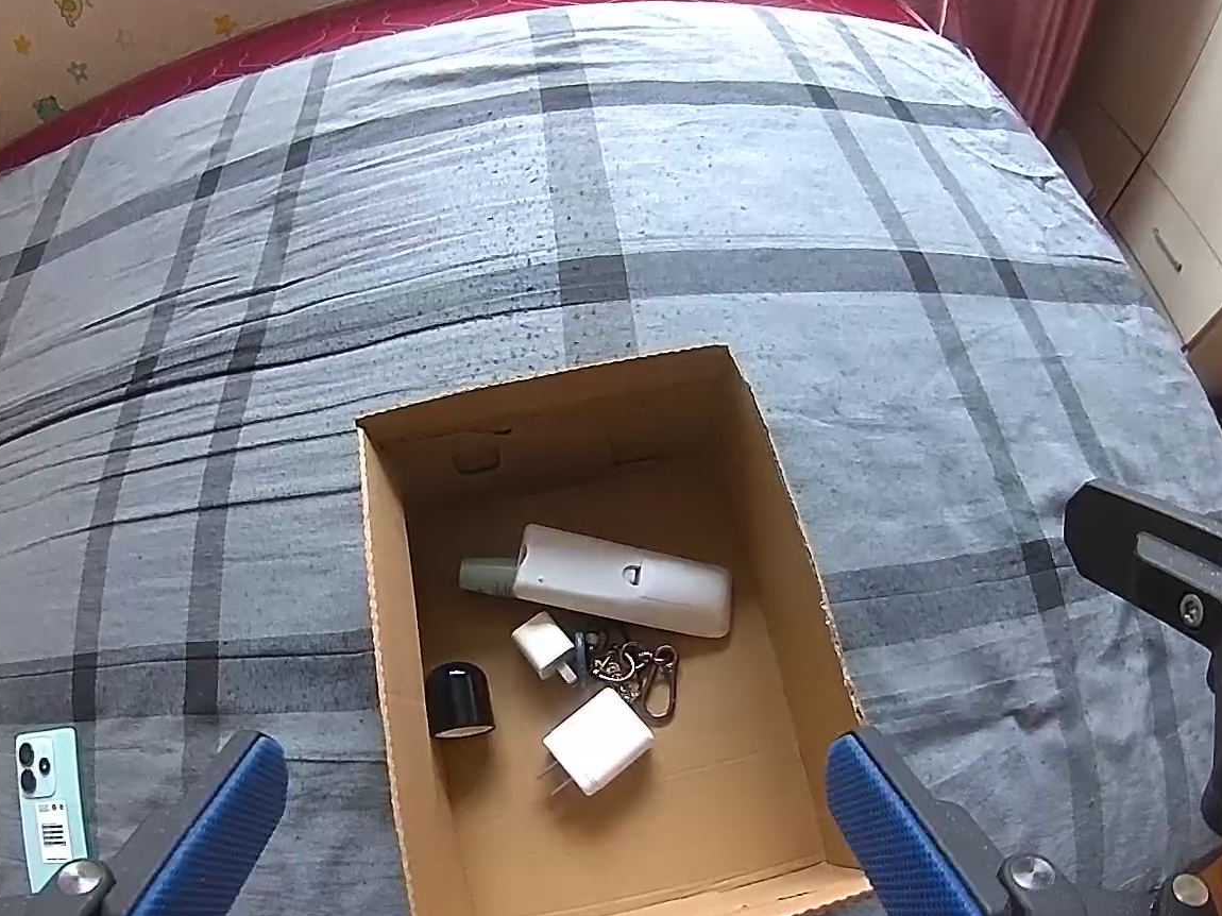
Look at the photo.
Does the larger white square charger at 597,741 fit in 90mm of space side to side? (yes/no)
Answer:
Yes
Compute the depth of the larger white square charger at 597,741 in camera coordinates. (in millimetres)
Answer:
348mm
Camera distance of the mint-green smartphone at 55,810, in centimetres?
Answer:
36.0cm
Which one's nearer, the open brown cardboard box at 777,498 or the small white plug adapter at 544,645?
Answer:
The open brown cardboard box
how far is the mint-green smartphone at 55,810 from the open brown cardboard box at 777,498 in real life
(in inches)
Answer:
21.2in
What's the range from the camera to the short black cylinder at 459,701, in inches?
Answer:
14.0in
